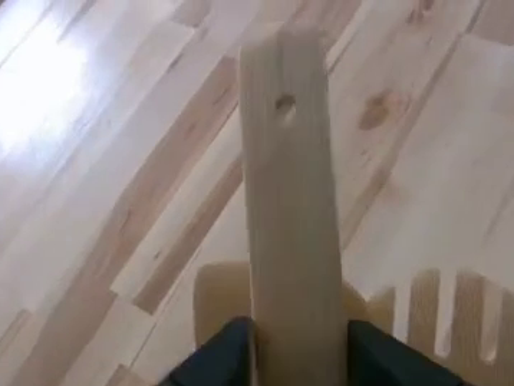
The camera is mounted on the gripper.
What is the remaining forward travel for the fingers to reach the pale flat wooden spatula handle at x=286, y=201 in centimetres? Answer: I'd say 0.5 cm.
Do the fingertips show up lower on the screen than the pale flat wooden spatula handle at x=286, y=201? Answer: Yes.
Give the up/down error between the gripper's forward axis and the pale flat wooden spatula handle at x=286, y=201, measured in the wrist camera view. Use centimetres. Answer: Move 3.3 cm up.
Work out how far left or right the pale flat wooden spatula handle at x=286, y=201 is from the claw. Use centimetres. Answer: Just about 0.3 cm to the left.
